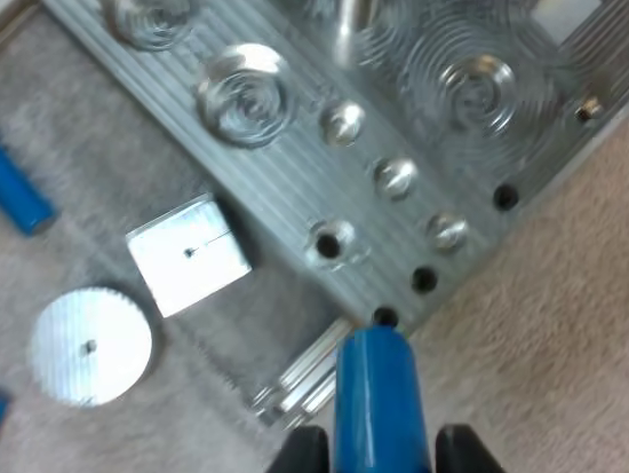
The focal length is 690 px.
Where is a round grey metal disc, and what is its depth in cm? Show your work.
Pixel: (90, 340)
Edge pixels: (31, 347), (151, 347)
Apparent size = 151 - 31 = 120 px
Physical size ≈ 5.1 cm
Depth = focal length * physical size / apparent size = 690 * 5.1 / 120 = 29.3 cm
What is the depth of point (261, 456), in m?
0.334
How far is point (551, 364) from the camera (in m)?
0.341
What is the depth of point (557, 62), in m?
0.283
